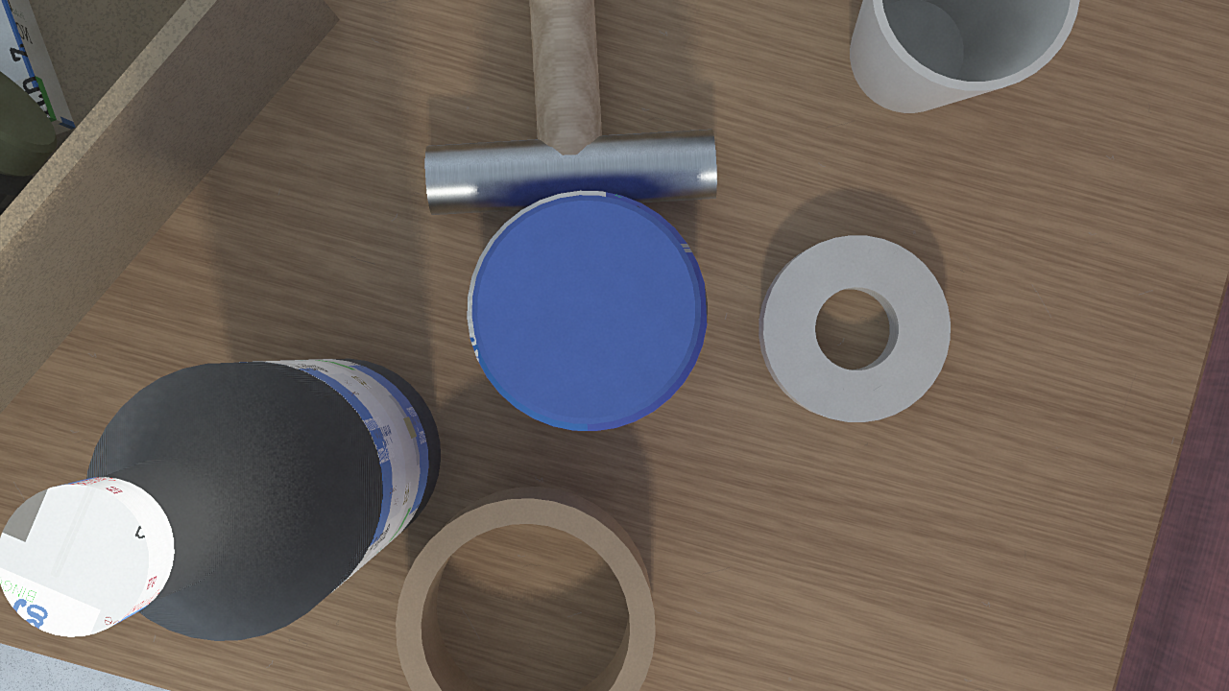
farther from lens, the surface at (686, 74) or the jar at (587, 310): the surface at (686, 74)
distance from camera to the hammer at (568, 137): 23 in
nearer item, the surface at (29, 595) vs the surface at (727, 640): the surface at (29, 595)
